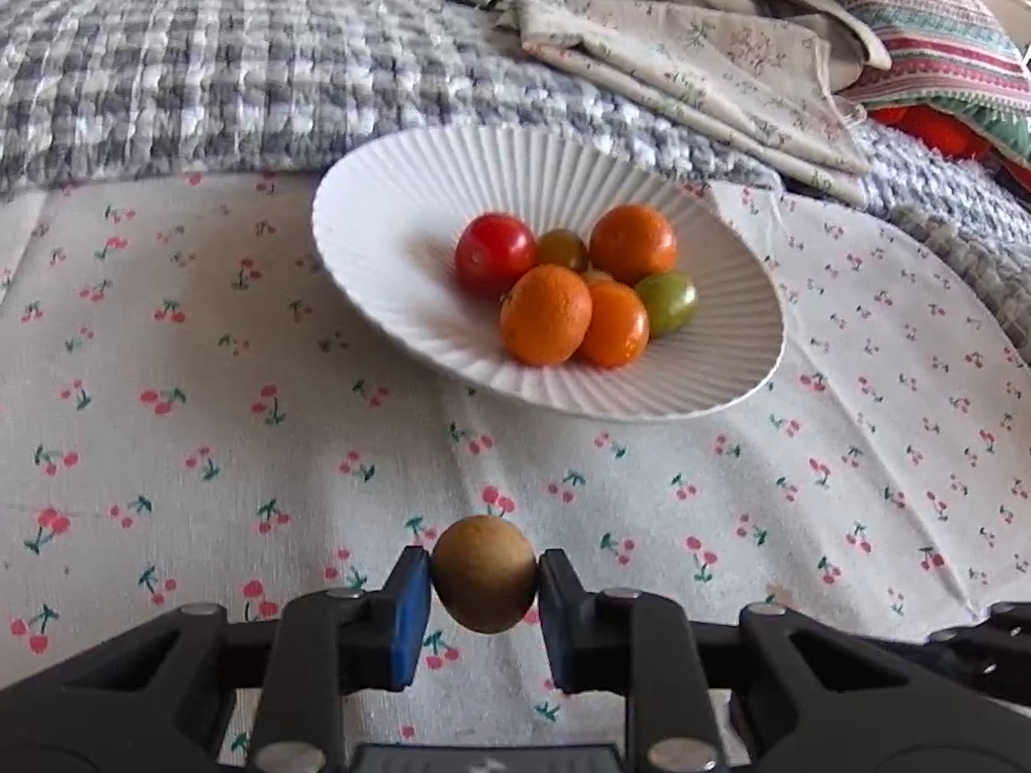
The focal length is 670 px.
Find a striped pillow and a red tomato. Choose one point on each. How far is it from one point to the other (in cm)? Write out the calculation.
Striped pillow: pixel (953, 61), depth ≈ 51.8 cm
Red tomato: pixel (496, 247), depth ≈ 28.3 cm
Offset in the image plane ≈ 59.0 cm
Depth offset = 51.8 − 28.3 = 23.5 cm
Straight-line distance = √(offset in the image plane² + depth offset²) = √(59.0² + 23.5²) = 63.5 cm
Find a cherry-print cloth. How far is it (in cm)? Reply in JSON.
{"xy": [79, 412], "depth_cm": 21.6}
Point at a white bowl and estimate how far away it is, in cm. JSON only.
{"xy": [392, 210], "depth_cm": 29.9}
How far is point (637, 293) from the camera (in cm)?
27.8
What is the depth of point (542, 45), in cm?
40.7
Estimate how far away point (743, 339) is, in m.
0.276
